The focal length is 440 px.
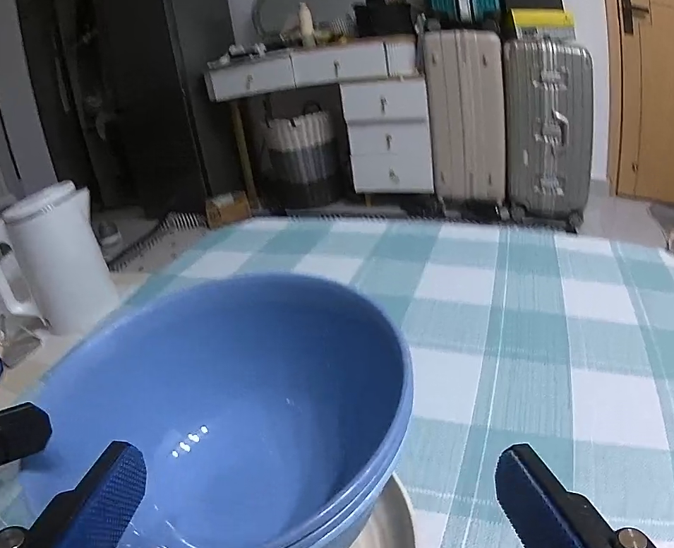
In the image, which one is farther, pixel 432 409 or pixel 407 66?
pixel 407 66

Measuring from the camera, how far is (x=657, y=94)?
5.581 feet

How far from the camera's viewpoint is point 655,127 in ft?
5.85

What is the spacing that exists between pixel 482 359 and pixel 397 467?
0.435ft

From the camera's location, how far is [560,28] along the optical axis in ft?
4.79

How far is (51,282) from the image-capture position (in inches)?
23.03

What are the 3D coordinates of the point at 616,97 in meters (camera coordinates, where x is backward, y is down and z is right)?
(-1.798, -0.977, 1.465)

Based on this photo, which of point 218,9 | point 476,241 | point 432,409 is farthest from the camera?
point 218,9

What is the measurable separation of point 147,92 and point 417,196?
1.57 metres

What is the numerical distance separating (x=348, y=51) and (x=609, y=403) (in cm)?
180.0

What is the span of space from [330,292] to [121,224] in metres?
2.70

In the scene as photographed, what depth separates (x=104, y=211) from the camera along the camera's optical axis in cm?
275.7

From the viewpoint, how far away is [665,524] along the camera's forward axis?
180 millimetres

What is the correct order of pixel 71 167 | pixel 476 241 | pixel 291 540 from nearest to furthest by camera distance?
pixel 291 540
pixel 476 241
pixel 71 167

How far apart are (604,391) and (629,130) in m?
2.25

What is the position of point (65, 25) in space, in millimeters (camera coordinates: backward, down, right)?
(-2092, -1712, -1740)

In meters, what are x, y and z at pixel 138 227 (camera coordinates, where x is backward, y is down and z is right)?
(-2.391, -0.305, -1.178)

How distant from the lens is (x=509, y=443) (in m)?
0.27

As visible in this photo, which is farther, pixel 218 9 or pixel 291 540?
pixel 218 9

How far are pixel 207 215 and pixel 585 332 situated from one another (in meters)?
2.02

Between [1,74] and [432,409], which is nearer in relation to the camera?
[432,409]

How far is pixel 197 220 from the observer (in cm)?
228.7

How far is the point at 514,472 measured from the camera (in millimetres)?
93
